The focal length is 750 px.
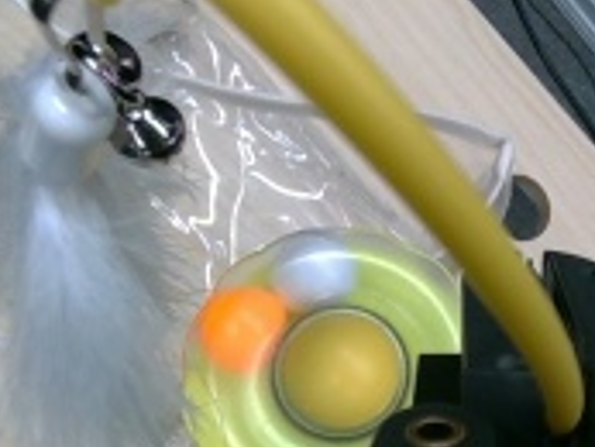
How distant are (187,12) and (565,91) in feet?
3.157

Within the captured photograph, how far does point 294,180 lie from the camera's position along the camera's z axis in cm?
50.2

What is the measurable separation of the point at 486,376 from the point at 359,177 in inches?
16.98

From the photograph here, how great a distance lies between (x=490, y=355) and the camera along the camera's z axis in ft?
0.275

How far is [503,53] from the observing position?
0.549 metres

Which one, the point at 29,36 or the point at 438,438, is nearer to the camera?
the point at 438,438

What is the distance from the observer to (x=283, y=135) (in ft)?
1.660

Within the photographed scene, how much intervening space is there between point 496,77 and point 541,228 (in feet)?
0.385

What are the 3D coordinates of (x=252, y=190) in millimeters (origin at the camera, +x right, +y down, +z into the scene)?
(-26, -20, 496)

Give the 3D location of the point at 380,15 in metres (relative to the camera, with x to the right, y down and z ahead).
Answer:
(0.060, -0.147, 0.536)

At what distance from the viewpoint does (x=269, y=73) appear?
0.510m

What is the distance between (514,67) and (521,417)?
0.508 metres

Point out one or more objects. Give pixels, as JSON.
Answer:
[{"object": "white feather", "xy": [70, 321]}]

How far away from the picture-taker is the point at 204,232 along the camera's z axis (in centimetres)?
48.5

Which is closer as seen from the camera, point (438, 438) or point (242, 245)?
point (438, 438)

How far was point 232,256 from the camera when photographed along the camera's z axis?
48.5 cm

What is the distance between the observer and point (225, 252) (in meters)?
0.484

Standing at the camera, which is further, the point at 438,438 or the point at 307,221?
the point at 307,221
